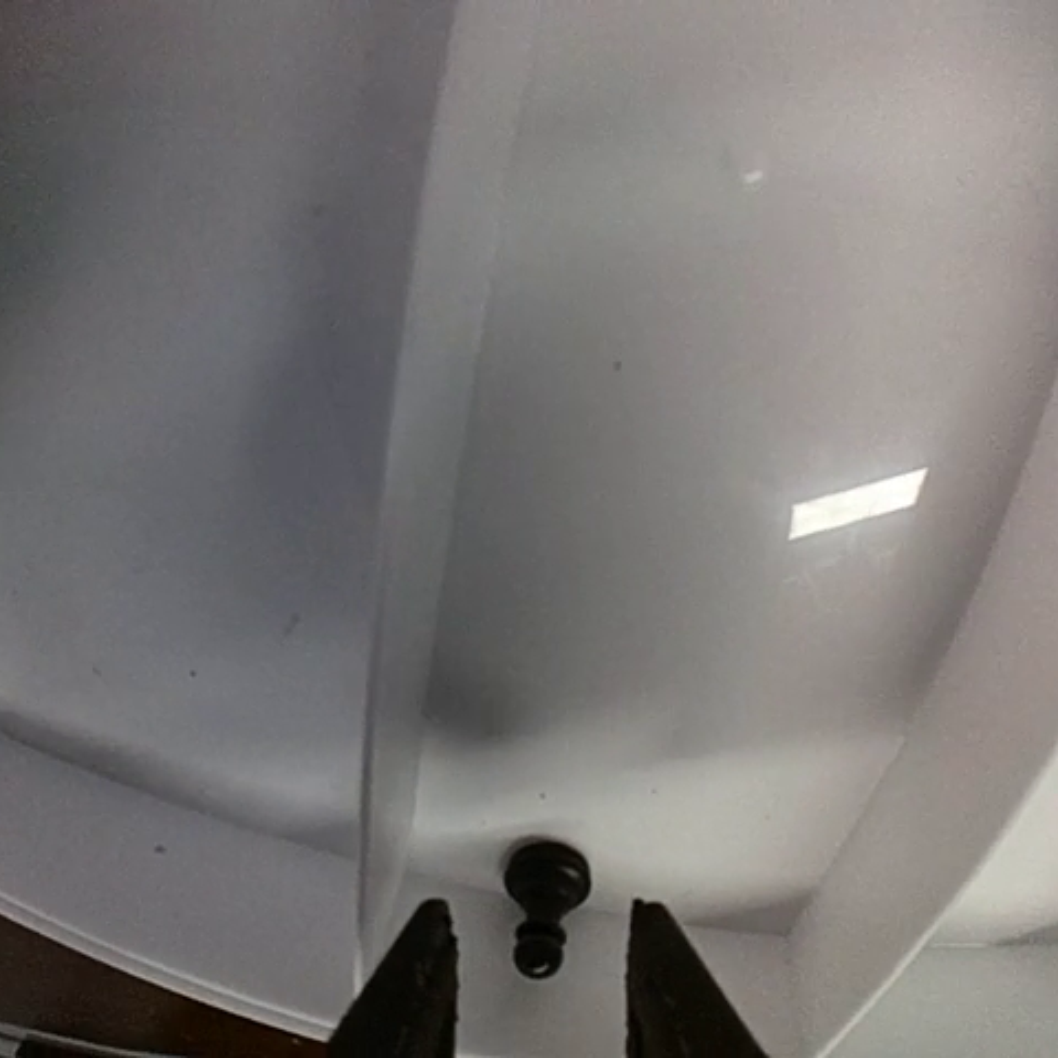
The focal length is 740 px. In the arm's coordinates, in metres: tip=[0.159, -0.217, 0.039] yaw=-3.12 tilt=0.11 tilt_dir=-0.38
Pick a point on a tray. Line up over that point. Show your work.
Tray: at (803, 331)
Where the gripper would land: (560, 799)
Error right in the image ≈ 0.030 m
Error up in the image ≈ 0.077 m
Image right, in the arm's axes = (cos(yaw), sin(yaw)) = (cos(-3.12), sin(-3.12)) = (-1.000, -0.022)
Image up, in the arm's axes = (-sin(yaw), cos(yaw)) = (0.022, -1.000)
Move = error right × image right + error up × image up = 0.030 × (-1.000, -0.022) + 0.077 × (0.022, -1.000) = (-0.028, -0.078) m
Target = tip + move = (0.159, -0.217) + (-0.028, -0.078) = (0.131, -0.295) m
Distance to move = √((-0.028)² + (-0.078)²) = 0.083 m
Lined up before the move (within 0.02 m)? 0.083 ≥ 0.02, so no
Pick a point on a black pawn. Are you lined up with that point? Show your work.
Black pawn: at (543, 880)
Where the gripper would land: (560, 799)
Error right in the image ≈ -0.003 m
Error up in the image ≈ -0.015 m
Image right, in the arm's axes = (cos(yaw), sin(yaw)) = (cos(-3.12), sin(-3.12)) = (-1.000, -0.022)
Image up, in the arm's axes = (-sin(yaw), cos(yaw)) = (0.022, -1.000)
Move = error right × image right + error up × image up = -0.003 × (-1.000, -0.022) + (-0.015) × (0.022, -1.000) = (0.003, 0.015) m
Target = tip + move = (0.159, -0.217) + (0.003, 0.015) = (0.162, -0.202) m
Distance to move = √(0.003² + 0.015²) = 0.015 m
Lined up (within 0.02 m)? 0.015 < 0.02, so yes
